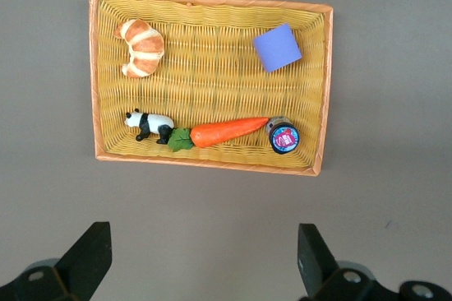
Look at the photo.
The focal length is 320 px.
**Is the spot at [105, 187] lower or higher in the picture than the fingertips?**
higher

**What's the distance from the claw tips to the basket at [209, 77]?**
44.8 cm

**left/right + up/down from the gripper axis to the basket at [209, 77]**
left by 1.7 cm, then up by 10.6 cm

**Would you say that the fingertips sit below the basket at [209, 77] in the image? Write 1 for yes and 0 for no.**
1

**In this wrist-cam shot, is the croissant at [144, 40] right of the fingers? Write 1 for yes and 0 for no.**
0

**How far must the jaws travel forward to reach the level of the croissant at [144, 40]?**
38.5 cm

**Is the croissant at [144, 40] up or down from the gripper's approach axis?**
up

